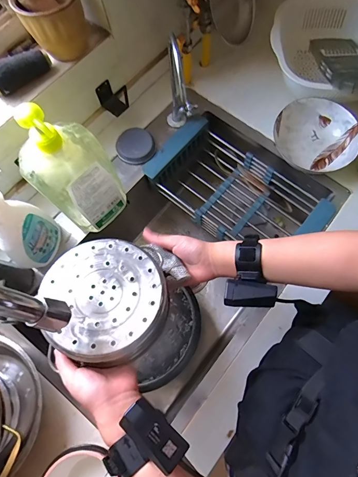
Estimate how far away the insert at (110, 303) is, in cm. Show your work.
Edge pixels: (37, 296), (168, 296)
Real size ≈ 17.2 cm
Size in the image = 168 − 37 = 131 px
Focal length ≈ 320 px
Depth = focal length × real size ÷ size in the image = 320 × 17.2 ÷ 131 = 42.0 cm
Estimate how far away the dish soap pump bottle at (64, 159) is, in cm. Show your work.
Edge pixels: (13, 114), (122, 210)
Real size ≈ 23.2 cm
Size in the image = √((122 − 13)² + (210 − 114)²) = 145 px
Depth = focal length × real size ÷ size in the image = 320 × 23.2 ÷ 145 = 51.2 cm
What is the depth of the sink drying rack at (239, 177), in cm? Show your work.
Edge pixels: (171, 134), (323, 230)
Real size ≈ 40.5 cm
Size in the image = √((323 − 171)² + (230 − 134)²) = 180 px
Depth = focal length × real size ÷ size in the image = 320 × 40.5 ÷ 180 = 72.0 cm
